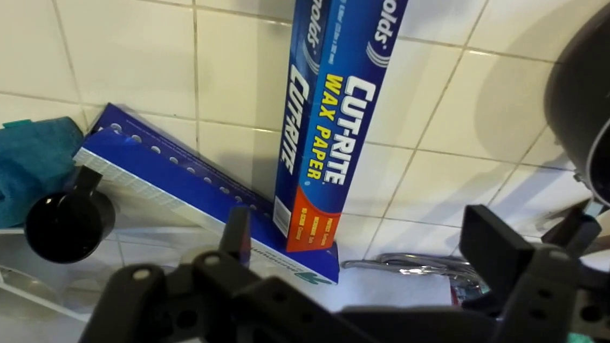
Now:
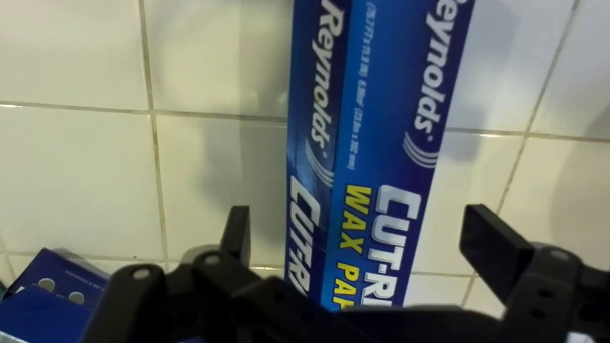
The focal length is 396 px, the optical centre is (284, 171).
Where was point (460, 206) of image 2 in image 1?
[412, 97]
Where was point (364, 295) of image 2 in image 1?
[333, 149]
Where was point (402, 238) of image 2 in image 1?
[361, 113]
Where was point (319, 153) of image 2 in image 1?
[311, 51]
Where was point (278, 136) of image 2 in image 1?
[285, 33]
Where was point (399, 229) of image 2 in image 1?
[359, 107]
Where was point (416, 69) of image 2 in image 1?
[378, 0]
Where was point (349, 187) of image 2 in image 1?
[328, 76]
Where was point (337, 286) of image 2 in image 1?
[316, 141]
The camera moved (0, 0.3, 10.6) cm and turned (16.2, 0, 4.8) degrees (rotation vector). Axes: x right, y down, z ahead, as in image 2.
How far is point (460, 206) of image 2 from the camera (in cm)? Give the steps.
Match in image 1: (412, 97)
Lens distortion: small
With the camera's turn undone = (412, 97) rotated by (-16.2, 0, -4.8) degrees = (408, 200)
Disparity in x = 408 - 460 = -52 px
Pixels from centre = 408 - 284 = 124 px
Depth = (focal length * move right - pixels from centre * move ahead) / disparity = (396 * 0 - 124 * 10.6) / (-52) = (0 - 1314.4) / (-52) = -1314.4 / (-52) = 25.3 cm
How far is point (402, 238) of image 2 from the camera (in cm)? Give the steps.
Match in image 1: (361, 113)
Lens distortion: small
With the camera's turn undone = (361, 113) rotated by (-16.2, 0, -4.8) degrees = (360, 219)
Disparity in x = 360 - 402 = -42 px
Pixels from centre = 360 - 284 = 76 px
Depth = (focal length * move right - pixels from centre * move ahead) / disparity = (396 * 0 - 76 * 10.6) / (-42) = (0 - 805.6) / (-42) = -805.6 / (-42) = 19.2 cm
